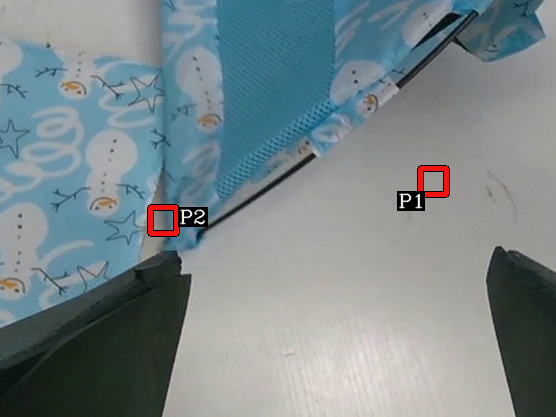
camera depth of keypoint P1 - 432 mm.
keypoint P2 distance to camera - 391 mm.
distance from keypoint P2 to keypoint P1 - 214 mm.
